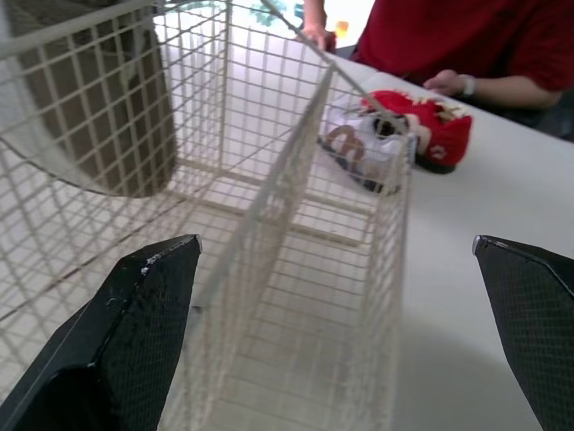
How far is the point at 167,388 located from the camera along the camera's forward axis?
7.8cm

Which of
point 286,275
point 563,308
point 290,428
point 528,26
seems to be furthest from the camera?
point 528,26

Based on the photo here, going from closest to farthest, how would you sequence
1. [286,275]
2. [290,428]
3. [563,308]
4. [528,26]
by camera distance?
[563,308] < [290,428] < [286,275] < [528,26]

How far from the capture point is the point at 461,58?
83.6 cm

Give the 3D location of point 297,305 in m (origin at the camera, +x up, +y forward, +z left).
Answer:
(-0.063, 0.276, -0.008)

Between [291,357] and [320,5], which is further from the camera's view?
[320,5]

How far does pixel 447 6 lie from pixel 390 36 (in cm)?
12.9

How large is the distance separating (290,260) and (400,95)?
0.283 meters

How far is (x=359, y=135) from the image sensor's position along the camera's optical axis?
391 millimetres

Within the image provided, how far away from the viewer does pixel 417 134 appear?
1.451ft

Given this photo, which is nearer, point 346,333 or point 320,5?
point 346,333

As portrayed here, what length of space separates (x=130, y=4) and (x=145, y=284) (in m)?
0.135

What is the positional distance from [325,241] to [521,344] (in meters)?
0.251

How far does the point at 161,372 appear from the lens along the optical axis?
76 millimetres

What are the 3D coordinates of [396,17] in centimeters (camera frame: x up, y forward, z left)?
(43.7, 86.0, -24.2)

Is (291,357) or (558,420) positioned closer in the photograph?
(558,420)

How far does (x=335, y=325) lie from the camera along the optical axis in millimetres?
268

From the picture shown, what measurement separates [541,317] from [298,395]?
0.182 metres

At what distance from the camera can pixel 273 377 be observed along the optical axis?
234mm

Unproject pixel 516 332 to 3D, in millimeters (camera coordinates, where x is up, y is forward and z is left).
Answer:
(-25, 81, -48)

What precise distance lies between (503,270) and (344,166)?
0.335 metres

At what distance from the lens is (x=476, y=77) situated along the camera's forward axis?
33.67 inches

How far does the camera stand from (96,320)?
0.203 ft
